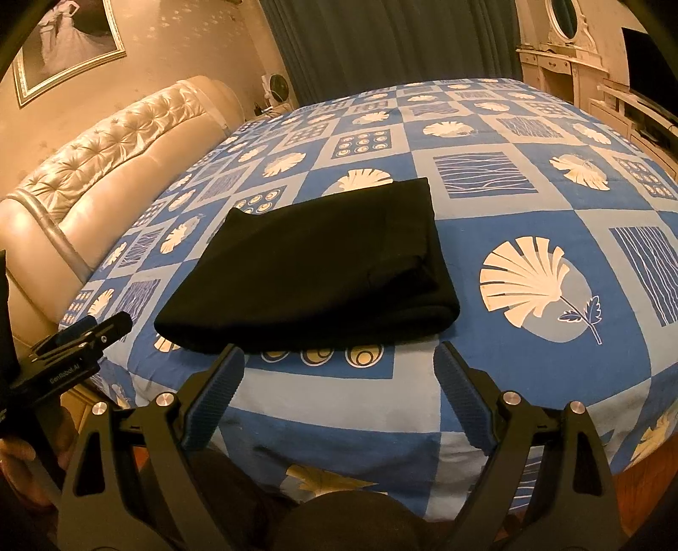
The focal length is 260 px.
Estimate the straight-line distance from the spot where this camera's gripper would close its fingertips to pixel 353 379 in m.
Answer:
0.097

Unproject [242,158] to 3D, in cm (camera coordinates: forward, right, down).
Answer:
(91.0, -38.3, -45.4)

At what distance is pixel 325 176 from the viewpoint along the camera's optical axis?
1.663 feet

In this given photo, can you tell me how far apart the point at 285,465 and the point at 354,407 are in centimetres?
10.5

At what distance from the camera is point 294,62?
2235mm

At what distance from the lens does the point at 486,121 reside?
20.85 inches

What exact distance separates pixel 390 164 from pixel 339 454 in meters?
0.470

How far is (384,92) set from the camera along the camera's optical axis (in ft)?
3.733

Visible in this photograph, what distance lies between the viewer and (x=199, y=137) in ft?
4.080

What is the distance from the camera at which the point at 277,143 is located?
875 mm

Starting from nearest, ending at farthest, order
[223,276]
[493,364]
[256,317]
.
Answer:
[493,364], [256,317], [223,276]

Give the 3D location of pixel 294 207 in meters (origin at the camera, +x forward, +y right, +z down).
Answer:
(0.317, -0.056, -0.083)

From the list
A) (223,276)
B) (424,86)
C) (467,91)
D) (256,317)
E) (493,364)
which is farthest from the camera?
(424,86)

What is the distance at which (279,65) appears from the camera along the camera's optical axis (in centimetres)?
227.1

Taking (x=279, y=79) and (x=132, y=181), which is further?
(x=279, y=79)

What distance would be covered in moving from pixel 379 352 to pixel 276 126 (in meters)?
1.379

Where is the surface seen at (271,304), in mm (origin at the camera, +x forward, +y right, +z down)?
(223, -59, 27)

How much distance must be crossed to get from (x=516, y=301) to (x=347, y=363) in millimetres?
170

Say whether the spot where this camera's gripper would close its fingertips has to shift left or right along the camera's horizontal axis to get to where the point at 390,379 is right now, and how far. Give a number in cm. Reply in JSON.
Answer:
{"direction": "right", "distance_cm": 4.0}

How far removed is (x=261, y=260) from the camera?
0.268 m

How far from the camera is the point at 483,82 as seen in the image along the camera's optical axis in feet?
3.229

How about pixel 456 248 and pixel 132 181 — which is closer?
pixel 456 248

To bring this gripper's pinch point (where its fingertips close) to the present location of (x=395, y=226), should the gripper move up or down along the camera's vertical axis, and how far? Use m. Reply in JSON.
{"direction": "up", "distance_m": 0.081}

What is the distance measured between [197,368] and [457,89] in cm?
136.2

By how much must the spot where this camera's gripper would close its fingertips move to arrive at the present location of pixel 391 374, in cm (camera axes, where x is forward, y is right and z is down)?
(7.3, 4.2, 4.6)

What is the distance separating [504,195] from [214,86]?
195.9 centimetres

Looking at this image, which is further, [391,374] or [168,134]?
[168,134]
